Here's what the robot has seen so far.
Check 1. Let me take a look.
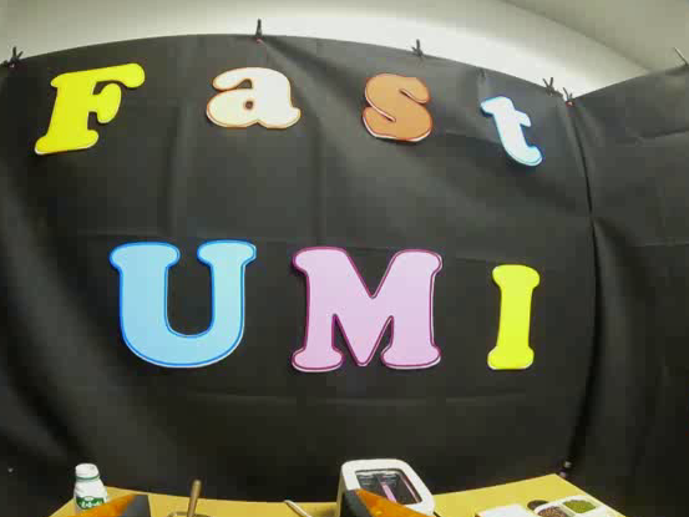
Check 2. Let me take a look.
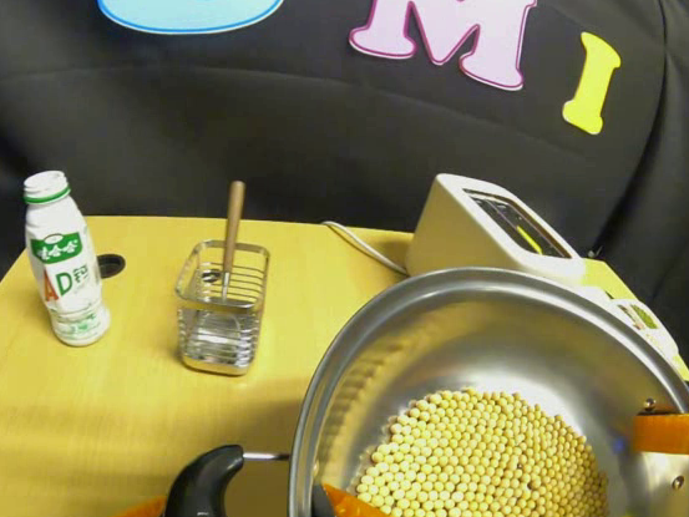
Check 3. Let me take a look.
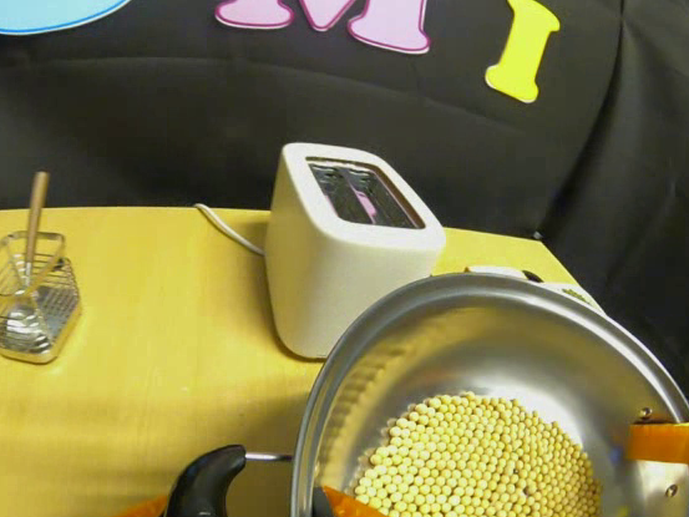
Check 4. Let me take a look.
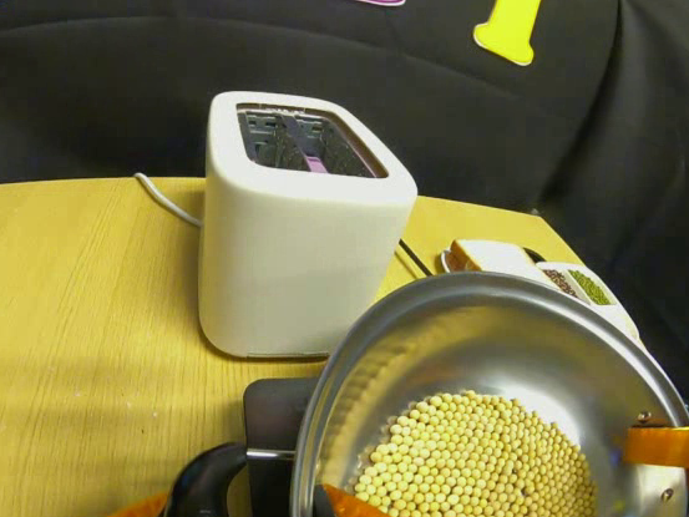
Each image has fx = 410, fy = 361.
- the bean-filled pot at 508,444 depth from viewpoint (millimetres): 213
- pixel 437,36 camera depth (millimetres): 570
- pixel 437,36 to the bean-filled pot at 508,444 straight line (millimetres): 661
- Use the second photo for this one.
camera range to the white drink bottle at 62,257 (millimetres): 283
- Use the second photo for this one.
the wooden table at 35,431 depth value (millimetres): 239
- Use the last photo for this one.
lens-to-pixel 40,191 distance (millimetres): 425
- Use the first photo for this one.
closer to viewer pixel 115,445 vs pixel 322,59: pixel 115,445
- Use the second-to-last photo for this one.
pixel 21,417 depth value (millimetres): 244
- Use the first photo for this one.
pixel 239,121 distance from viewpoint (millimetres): 925
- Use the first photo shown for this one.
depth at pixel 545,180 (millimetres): 1093
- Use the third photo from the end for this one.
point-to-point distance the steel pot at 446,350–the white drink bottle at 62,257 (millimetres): 310
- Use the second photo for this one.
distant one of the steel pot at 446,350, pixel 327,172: pixel 327,172
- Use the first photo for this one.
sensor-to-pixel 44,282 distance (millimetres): 744
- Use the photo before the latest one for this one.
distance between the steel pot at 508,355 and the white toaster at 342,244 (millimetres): 155
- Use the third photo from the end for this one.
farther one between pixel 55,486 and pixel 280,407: pixel 280,407
